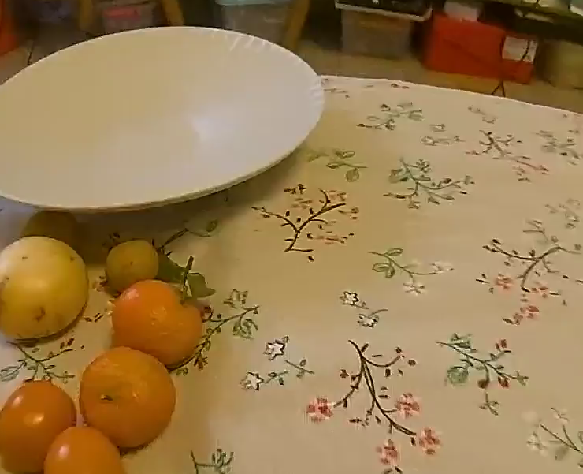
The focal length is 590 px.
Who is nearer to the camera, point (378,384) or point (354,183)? I'd say point (378,384).
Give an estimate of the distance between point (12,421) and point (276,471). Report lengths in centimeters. Looks like 10.3 centimeters.
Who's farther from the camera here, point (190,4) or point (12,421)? The farther one is point (190,4).
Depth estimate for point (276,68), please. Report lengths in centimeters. The camera is 37.4 centimeters from point (276,68).
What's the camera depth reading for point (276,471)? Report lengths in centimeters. Roughly 20.2 centimeters from the viewpoint.
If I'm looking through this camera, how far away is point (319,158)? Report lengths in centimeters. About 34.8 centimeters from the camera.
